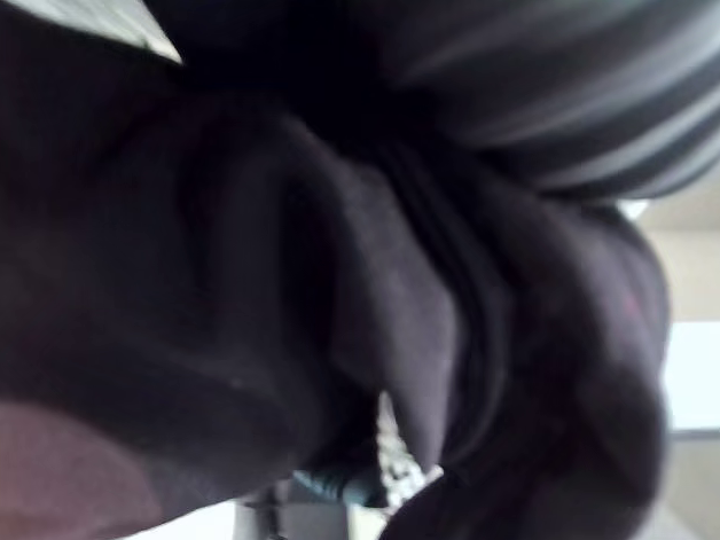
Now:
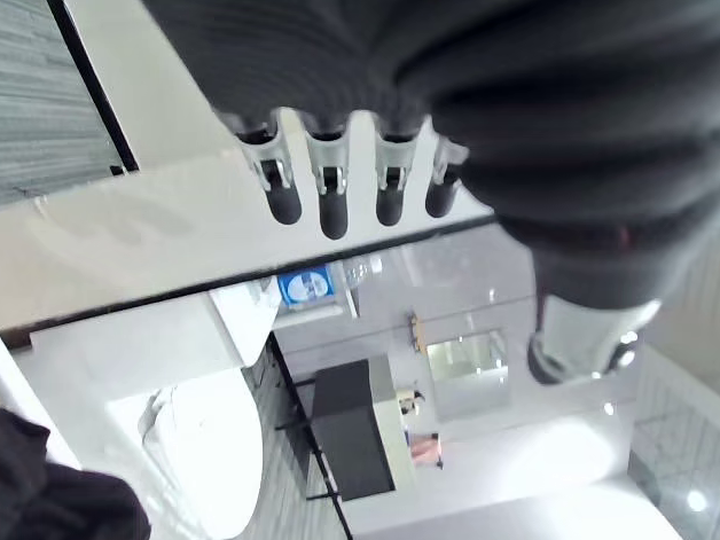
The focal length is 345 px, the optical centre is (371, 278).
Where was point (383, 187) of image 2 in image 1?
moved
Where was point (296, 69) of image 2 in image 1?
moved
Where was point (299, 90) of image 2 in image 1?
moved
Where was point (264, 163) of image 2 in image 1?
moved
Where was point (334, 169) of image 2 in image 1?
moved
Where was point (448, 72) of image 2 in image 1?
on the gripper
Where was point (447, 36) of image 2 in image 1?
on the gripper
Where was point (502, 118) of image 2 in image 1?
on the gripper
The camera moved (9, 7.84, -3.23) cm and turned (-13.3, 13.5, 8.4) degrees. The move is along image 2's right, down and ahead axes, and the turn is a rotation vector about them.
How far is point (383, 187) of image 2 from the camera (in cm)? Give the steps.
Same point in image 1: it moved, so can't triangulate
Depth by eye ≈ 16.2 cm
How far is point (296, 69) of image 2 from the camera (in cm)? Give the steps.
Same point in image 1: it moved, so can't triangulate
Depth by eye ≈ 7.9 cm
